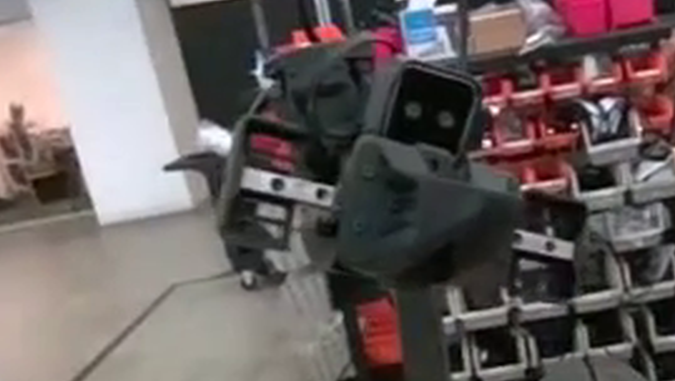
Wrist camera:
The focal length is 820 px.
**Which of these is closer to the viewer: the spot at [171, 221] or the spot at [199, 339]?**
The spot at [199, 339]

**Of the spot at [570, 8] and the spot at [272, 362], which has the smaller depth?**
The spot at [570, 8]

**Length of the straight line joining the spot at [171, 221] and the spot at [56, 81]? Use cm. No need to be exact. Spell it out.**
One hundred ten centimetres

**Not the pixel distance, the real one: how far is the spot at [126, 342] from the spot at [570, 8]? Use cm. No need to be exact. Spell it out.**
Three hundred four centimetres

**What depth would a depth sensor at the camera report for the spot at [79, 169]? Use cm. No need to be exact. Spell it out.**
Five hundred sixty-eight centimetres

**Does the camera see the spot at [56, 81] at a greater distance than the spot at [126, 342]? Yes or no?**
Yes

